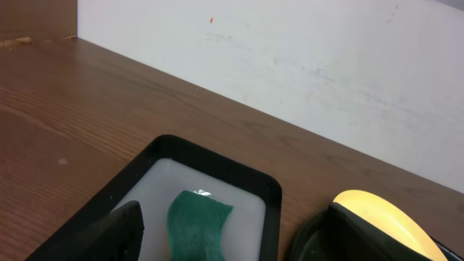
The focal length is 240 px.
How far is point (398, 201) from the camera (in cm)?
46.7
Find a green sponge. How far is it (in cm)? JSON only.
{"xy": [197, 214], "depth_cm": 25.3}
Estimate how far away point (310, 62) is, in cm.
52.7
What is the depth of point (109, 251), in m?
0.075
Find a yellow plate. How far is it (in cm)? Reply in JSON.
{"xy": [373, 209], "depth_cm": 36.6}
